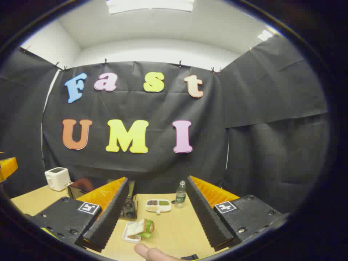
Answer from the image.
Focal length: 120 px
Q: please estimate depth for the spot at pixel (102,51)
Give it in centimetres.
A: 90.9 centimetres
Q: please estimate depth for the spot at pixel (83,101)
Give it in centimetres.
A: 79.6 centimetres
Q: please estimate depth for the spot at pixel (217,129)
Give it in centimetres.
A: 102.6 centimetres
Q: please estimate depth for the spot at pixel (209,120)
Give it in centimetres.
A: 104.0 centimetres
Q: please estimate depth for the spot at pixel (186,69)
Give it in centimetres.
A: 107.4 centimetres
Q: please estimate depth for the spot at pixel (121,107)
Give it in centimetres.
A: 89.8 centimetres
